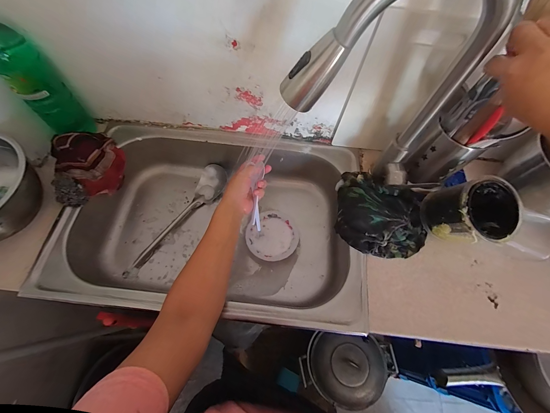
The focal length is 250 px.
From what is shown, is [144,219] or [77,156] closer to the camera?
[77,156]

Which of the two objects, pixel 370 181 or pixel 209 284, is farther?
pixel 370 181

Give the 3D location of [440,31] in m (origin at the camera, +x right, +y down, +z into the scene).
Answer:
(0.243, -0.257, 0.364)

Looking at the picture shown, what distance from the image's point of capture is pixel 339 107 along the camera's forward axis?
501 mm

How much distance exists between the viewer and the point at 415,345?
2.906 feet

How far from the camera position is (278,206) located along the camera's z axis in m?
0.66

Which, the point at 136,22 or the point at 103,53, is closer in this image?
the point at 136,22

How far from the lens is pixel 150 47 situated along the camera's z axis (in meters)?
0.44

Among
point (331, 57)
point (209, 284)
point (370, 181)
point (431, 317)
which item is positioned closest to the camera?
point (331, 57)

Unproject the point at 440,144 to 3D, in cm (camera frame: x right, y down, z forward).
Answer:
(30.4, -11.4, 45.5)

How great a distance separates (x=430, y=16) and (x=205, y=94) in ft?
1.31

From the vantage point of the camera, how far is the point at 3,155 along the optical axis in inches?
19.86

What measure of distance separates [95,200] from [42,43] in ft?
0.97

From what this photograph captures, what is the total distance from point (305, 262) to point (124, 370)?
1.334ft

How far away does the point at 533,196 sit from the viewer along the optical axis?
1.550ft

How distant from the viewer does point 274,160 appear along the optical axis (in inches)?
24.25

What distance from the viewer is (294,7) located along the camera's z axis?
0.36m

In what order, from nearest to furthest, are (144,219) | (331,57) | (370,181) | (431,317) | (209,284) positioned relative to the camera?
1. (331,57)
2. (209,284)
3. (431,317)
4. (370,181)
5. (144,219)

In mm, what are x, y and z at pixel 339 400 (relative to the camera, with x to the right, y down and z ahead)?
(243, 736, 938)

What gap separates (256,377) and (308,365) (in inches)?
10.64

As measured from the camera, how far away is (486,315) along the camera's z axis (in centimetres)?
44.9

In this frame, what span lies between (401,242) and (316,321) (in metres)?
0.23

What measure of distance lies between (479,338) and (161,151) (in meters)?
0.78
